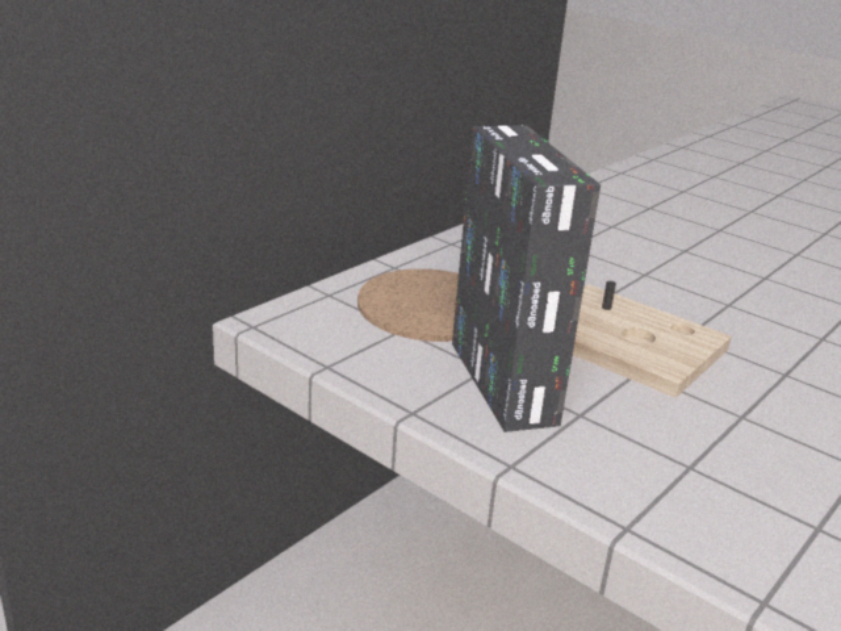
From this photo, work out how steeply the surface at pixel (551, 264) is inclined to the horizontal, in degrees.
90

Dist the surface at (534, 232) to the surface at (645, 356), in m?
0.141

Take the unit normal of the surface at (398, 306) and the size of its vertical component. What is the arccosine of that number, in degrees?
0

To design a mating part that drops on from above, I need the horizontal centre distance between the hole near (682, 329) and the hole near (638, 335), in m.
0.030

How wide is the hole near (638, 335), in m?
0.019

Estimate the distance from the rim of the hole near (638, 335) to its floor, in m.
0.006

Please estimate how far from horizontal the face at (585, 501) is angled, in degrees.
0

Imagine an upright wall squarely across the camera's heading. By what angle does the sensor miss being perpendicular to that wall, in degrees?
62

